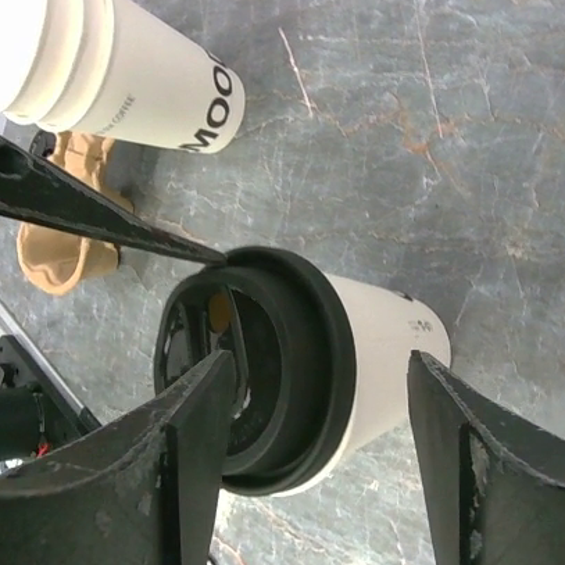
To center on the lid near (4, 17), the arm must translate left.
Measured along the approach axis, the fingertips are short of the lid near (4, 17) by 0.191 meters.
